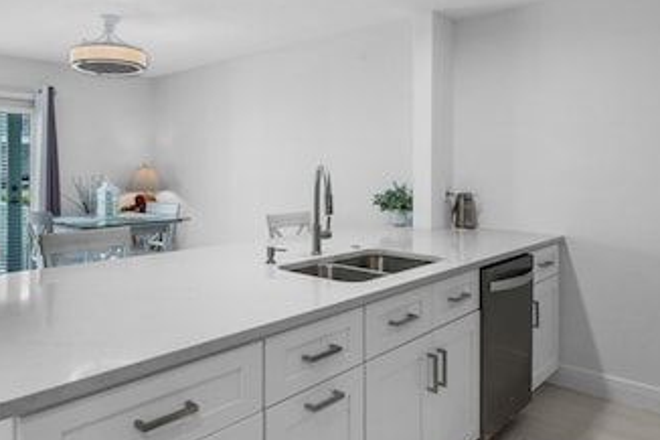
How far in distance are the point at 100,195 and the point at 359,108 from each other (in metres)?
2.72

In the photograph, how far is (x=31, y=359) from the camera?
99 centimetres

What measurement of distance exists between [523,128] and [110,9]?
2870 millimetres

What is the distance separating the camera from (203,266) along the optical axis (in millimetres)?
2050

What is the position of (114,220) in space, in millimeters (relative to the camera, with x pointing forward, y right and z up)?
(4560, -2027, 6)

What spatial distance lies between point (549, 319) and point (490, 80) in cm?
154

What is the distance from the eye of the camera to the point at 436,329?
207cm

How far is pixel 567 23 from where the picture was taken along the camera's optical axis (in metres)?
3.34

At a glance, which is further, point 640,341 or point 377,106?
point 377,106

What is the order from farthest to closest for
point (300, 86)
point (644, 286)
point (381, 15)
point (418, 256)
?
point (300, 86) > point (381, 15) > point (644, 286) > point (418, 256)

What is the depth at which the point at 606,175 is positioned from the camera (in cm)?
328

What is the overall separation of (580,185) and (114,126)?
454cm

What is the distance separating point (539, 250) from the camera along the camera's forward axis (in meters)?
3.12

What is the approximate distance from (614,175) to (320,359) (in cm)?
246

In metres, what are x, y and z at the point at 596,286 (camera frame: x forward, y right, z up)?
(3.35, 1.47, -0.36)

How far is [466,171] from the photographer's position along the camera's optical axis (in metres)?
3.78

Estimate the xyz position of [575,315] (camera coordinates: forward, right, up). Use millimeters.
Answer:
(3411, 1381, -533)

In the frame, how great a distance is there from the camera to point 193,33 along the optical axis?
13.3ft

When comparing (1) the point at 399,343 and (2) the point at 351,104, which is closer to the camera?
(1) the point at 399,343

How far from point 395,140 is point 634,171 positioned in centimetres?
151

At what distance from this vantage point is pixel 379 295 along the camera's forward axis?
1.71 meters

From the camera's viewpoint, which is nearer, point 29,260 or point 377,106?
point 377,106

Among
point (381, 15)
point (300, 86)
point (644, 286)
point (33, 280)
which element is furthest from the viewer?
point (300, 86)
